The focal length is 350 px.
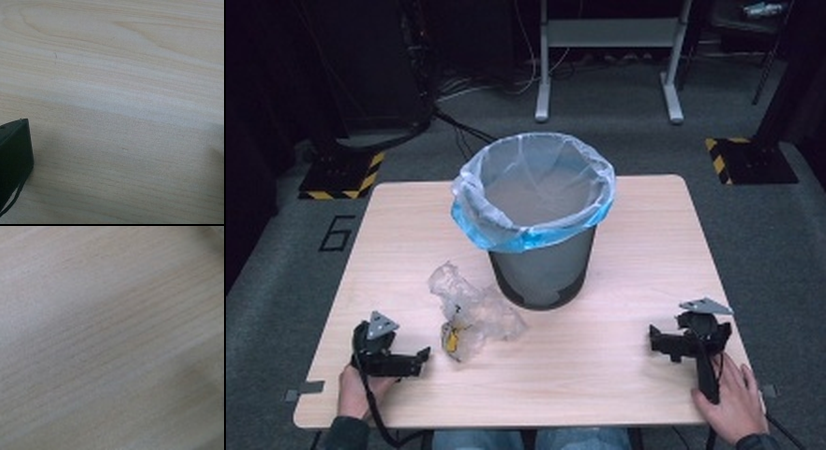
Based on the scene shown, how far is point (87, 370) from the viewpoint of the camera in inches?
4.02

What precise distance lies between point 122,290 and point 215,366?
0.035 meters

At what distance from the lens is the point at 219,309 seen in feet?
0.391

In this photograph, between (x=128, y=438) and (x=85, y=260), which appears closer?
(x=128, y=438)

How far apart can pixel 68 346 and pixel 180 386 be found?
33 millimetres

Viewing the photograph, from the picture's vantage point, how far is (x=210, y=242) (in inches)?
5.13

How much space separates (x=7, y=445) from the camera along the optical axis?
0.089 m

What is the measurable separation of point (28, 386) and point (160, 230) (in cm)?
7.4

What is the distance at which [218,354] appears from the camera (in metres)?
0.112

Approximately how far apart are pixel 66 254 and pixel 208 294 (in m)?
0.048

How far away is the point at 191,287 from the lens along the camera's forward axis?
0.121 m

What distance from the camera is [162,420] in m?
0.101

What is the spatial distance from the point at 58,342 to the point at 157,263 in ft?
0.147

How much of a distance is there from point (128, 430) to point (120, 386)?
12 millimetres

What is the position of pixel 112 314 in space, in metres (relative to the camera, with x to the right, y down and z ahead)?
(0.000, -0.007, 0.111)

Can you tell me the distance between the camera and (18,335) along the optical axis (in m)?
0.102

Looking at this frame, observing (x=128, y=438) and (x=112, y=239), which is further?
(x=112, y=239)

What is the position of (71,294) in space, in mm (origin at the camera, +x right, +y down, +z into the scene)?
(-13, -14, 111)

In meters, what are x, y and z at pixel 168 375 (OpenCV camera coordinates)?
(0.015, 0.011, 0.106)

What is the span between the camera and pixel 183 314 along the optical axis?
0.380ft
